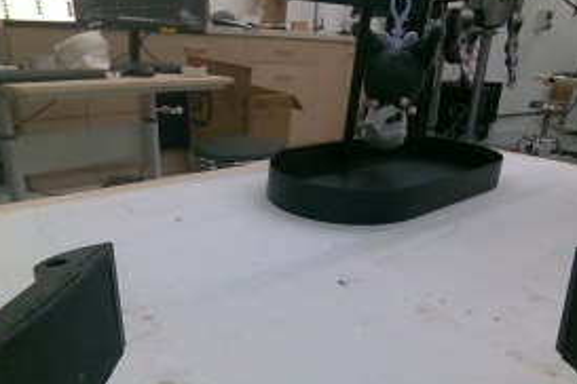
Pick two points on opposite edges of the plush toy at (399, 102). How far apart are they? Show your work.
Real size ≈ 11.5 cm
Opposite edges: (396, 147), (404, 35)
Size in the image = √((404 - 396)² + (147 - 35)²) = 112 px
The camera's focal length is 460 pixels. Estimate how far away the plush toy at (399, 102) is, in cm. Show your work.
Depth = focal length · real size / size in the image = 460 · 11.5 / 112 = 47.2 cm
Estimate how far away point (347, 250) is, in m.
0.328
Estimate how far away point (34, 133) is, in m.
1.871
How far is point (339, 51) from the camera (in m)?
2.930
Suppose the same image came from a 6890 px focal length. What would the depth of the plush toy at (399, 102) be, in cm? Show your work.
Depth = focal length · real size / size in the image = 6890 · 11.5 / 112 = 707.5 cm
